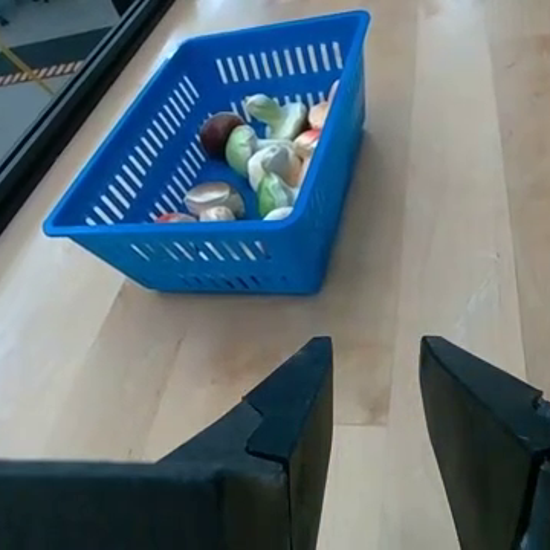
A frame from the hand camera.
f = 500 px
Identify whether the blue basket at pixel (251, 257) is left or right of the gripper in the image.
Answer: Left.
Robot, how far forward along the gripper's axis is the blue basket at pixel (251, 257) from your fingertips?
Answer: 3.4 in.
